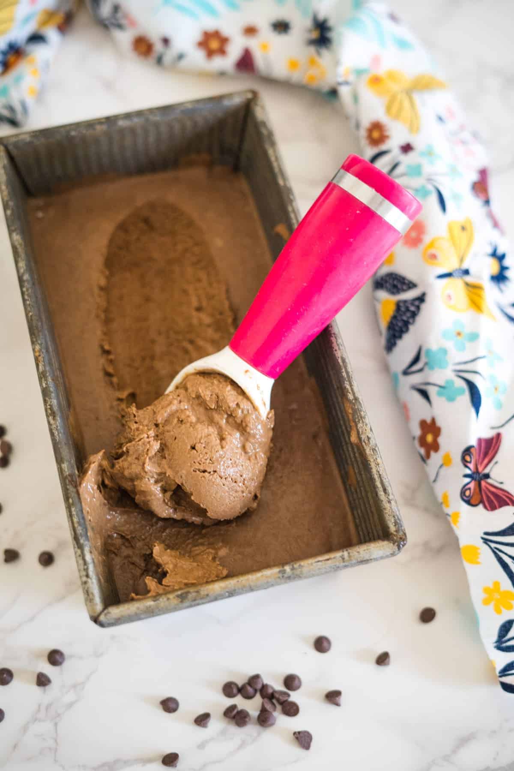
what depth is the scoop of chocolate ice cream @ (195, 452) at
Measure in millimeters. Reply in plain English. It's roughly 377 mm from the lens.
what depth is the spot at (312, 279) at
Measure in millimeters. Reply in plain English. It's roughly 369 mm from the lens.
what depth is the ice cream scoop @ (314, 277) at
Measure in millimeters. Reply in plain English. It's roughly 369 mm from the lens.
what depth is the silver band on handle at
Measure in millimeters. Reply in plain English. It's roughly 359 mm from the lens.
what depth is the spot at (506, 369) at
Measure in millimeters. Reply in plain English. It's roughly 415 mm from the lens.
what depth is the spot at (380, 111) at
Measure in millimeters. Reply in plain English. It's roughly 441 mm from the lens.
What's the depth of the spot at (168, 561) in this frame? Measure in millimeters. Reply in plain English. Estimated at 375 mm.
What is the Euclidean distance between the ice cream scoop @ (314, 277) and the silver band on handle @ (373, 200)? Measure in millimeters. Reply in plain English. It comes to 33 mm.
